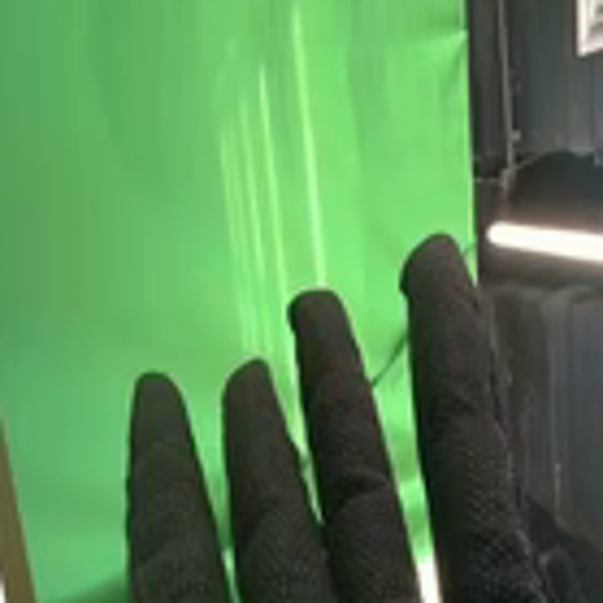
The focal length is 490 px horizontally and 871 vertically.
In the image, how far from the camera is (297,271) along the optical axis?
45.09 inches

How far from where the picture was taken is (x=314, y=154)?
3.802 feet

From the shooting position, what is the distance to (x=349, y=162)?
3.884ft

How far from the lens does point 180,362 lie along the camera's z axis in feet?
3.52

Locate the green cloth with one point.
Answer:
(127,171)

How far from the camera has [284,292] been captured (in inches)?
44.74

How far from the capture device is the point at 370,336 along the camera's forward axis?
1.21 meters

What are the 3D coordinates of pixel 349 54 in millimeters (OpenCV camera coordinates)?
(115, -326, 1179)

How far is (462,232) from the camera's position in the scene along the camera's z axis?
126.2cm

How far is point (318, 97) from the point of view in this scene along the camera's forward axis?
116.0cm

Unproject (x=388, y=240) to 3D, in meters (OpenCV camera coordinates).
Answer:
(0.216, -0.083, 1.214)
